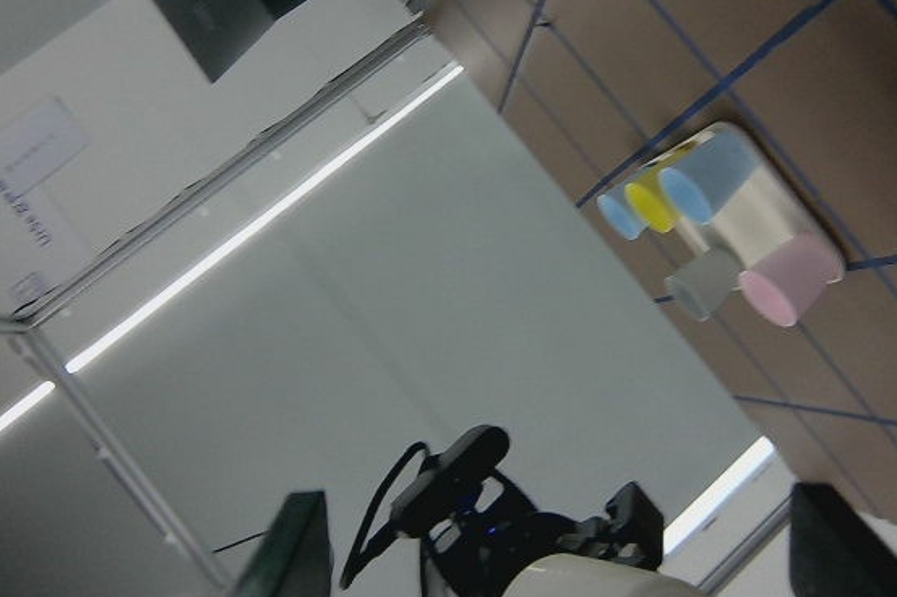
More than 30 millimeters wide: is that true of the cup at x=781, y=287? Reply YES or NO.
YES
I need the length of the cup at x=781, y=287. Answer in millimeters.
107
What's the depth to the cup at x=781, y=287 in millimeters?
784
